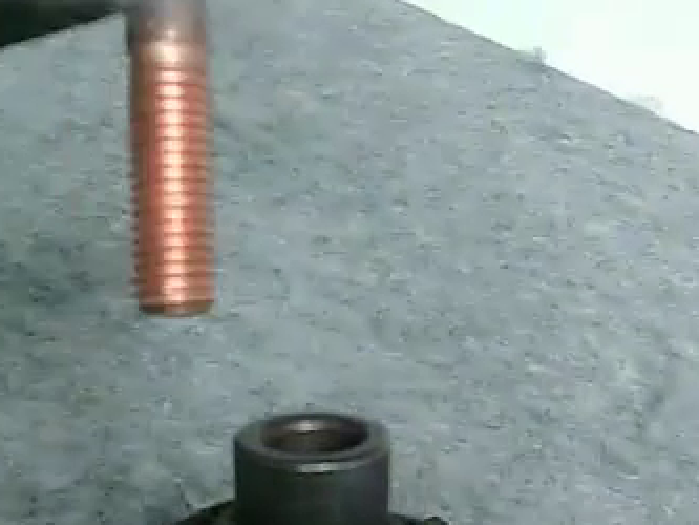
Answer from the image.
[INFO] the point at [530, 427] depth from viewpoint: 281 millimetres
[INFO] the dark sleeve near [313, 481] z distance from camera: 98 millimetres
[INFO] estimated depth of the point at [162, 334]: 288 millimetres
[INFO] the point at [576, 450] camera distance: 275 millimetres
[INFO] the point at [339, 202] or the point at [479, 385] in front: the point at [479, 385]
